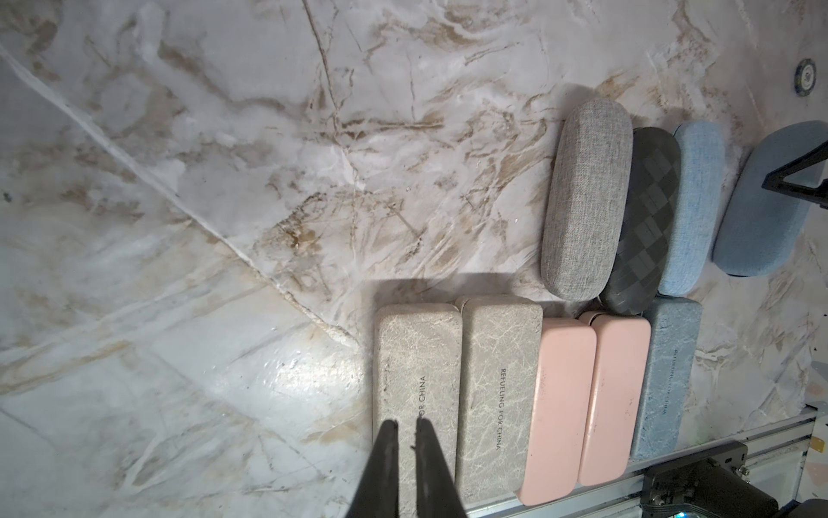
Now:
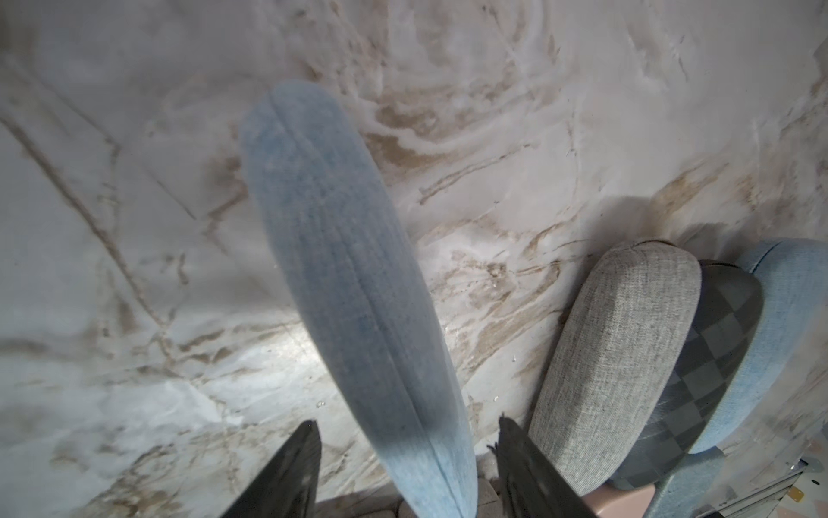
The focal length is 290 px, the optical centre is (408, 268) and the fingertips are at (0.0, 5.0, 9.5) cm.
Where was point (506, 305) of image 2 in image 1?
[516, 144]
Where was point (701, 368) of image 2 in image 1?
[648, 190]
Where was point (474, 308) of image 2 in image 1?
[497, 141]
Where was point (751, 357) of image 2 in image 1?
[685, 194]
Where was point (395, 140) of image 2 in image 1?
[453, 28]
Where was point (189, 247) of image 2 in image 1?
[356, 66]
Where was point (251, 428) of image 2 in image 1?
[368, 195]
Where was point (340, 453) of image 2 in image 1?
[417, 236]
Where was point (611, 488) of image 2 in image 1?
[613, 315]
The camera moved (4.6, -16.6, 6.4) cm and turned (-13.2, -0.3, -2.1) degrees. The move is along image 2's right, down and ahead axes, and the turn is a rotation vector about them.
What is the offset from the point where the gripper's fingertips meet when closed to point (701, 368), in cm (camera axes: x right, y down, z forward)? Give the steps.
Same point in image 1: (648, 190)
Lens distortion: small
Corrected for the turn = (648, 190) rotated by (13.2, 0.3, 2.1) degrees = (677, 122)
Parallax in y = 122 - 368 = -246 px
Pixels from centre = 122 - 268 = -146 px
Depth = (focal length · move down - pixels from centre · move ahead) / parallax = (290 · (-16.6) - (-146) · 6.4) / (-246) = (-4814 - (-934.4)) / (-246) = -3879.6 / (-246) = 15.8 cm
Right of the camera ≈ 16.0 cm
Down from the camera ≈ 5.1 cm
From the fingertips = (right, down, depth) - fingertips = (16.0, 5.1, 15.8) - (0.0, 5.0, 9.5) = (16.0, 0.1, 6.3) cm
Would closing now pinch that exact spot? no
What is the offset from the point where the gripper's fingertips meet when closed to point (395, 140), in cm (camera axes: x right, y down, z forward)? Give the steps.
Same point in image 1: (453, 28)
Lens distortion: small, but non-square pixels can throw off triangulation
Depth ≈ 10.7 cm
Right of the camera ≈ -0.5 cm
Down from the camera ≈ -4.4 cm
From the fingertips = (right, down, depth) - fingertips = (-0.5, -4.4, 10.7) - (0.0, 5.0, 9.5) = (-0.5, -9.4, 1.2) cm
Would closing now pinch that exact spot? no
